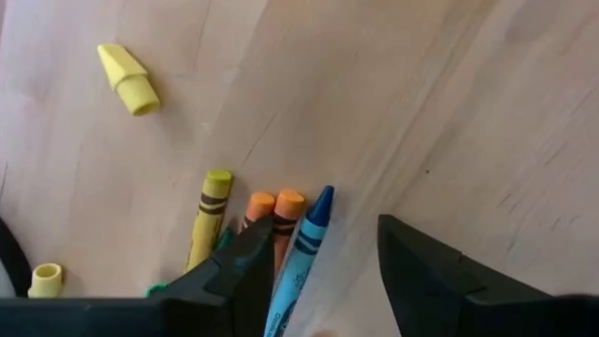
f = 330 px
Question: What's the depth of pixel (x=244, y=113) in this frame? Roughly is fine.
Answer: 101 mm

Question: What's the depth of pixel (x=393, y=258) in this frame? Roughly is fine.
Answer: 90 mm

Question: What's the depth of pixel (x=15, y=271) in this frame? Roughly is fine.
Answer: 133 mm

Question: What's the depth of pixel (x=293, y=306) in this frame? Roughly is fine.
Answer: 112 mm

Question: What's the depth of pixel (x=275, y=284) in this frame? Roughly is fine.
Answer: 110 mm

Question: What's the depth of pixel (x=449, y=176) in this frame? Roughly is fine.
Answer: 95 mm

